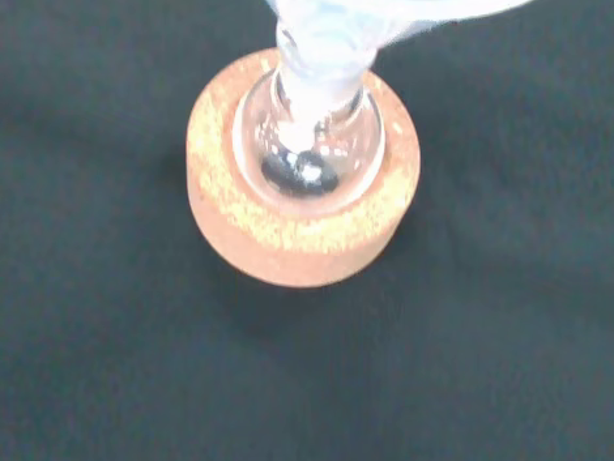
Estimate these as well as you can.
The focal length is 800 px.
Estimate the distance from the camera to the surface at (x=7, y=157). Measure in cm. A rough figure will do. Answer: 28
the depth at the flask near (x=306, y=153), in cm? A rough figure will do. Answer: 25
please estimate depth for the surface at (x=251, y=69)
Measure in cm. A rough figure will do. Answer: 27
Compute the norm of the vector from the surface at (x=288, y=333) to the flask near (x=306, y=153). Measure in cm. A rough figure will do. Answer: 6
